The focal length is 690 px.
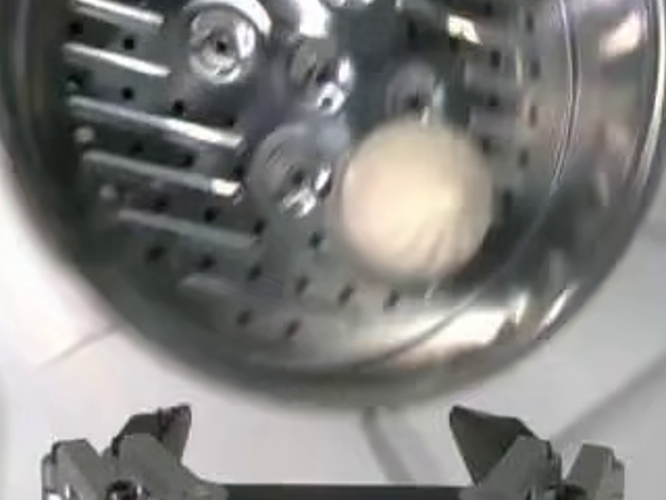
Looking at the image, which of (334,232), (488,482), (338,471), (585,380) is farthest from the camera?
(585,380)

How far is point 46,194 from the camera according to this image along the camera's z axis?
0.261 m

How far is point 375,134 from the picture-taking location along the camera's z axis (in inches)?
13.38

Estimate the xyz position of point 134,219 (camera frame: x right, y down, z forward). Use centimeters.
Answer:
(-9.6, -1.4, 32.7)

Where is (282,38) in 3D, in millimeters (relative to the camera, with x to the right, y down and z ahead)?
(-26, -103, 340)

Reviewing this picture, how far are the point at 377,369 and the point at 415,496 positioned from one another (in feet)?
0.533

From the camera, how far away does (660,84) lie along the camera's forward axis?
12.55 inches

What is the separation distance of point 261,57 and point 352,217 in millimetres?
90

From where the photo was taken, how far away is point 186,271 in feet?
1.104

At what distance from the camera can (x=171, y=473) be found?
15.5 cm

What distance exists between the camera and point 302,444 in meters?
0.497

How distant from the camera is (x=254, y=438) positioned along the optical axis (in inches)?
19.20

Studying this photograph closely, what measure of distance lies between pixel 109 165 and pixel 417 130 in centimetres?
14.7

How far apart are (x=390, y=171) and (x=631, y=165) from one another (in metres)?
0.108

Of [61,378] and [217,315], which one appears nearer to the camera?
[217,315]

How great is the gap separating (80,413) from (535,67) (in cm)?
35.6

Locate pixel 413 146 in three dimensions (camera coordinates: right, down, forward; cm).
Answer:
(3.6, -4.8, 32.4)

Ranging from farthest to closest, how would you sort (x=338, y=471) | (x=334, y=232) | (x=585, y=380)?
(x=585, y=380)
(x=338, y=471)
(x=334, y=232)

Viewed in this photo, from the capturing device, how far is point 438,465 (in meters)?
0.528

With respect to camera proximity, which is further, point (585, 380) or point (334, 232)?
point (585, 380)

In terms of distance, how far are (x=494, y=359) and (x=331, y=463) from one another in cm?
24.1

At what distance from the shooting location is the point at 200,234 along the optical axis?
0.337 metres

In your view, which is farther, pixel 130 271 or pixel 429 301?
pixel 429 301
